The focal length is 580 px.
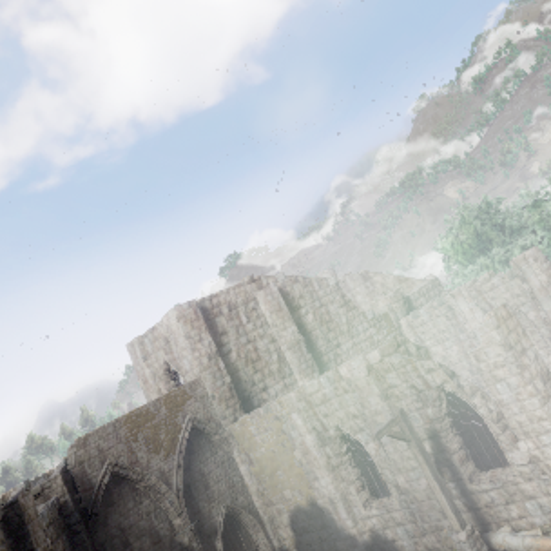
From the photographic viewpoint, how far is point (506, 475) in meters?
18.6

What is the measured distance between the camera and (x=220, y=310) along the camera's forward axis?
31.0 meters

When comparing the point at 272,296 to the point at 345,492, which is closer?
the point at 345,492

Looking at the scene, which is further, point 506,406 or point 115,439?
point 115,439

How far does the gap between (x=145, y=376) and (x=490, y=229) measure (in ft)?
99.8

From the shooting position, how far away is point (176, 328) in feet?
96.5

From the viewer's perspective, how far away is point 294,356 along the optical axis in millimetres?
31933

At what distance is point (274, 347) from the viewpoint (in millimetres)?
31965

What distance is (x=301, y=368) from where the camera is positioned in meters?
31.9

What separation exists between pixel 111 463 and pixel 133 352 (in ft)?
30.2

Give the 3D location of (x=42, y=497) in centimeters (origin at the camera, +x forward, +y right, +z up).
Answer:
(2287, -799, -741)

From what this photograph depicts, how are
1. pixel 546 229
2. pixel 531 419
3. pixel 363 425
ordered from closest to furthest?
pixel 531 419
pixel 363 425
pixel 546 229

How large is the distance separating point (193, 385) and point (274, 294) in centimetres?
694

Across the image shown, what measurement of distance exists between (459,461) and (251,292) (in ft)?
50.9

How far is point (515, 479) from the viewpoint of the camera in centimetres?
1832

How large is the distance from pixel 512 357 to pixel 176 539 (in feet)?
51.0

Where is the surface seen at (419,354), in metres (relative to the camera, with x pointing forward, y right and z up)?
(23.01, 5.64, -2.86)

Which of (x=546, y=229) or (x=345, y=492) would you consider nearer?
(x=345, y=492)

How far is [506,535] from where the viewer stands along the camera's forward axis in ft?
58.0

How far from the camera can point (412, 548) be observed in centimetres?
2230

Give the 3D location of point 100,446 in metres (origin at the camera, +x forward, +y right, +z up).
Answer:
(24.81, -6.63, -6.30)

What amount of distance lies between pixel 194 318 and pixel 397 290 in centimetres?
1488

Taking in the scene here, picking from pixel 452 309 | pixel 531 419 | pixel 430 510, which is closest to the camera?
pixel 531 419
